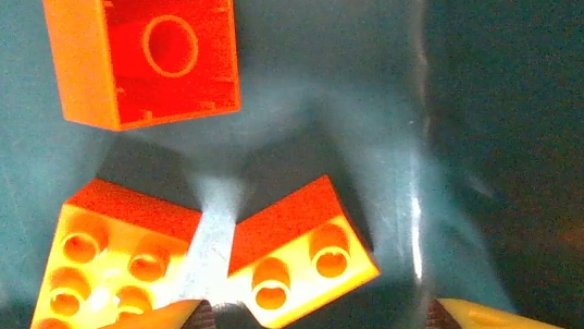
Suppose this picture is shown in a mirrored, selfie-style preview. Does the orange brick near column 121, row 242 appear on the right or left side of the small orange lego near column 300, row 256? right
If someone at the camera is told to take the leftmost of the two, which do they pick, the small orange lego near column 300, row 256 or the orange brick near column 121, row 242? the orange brick
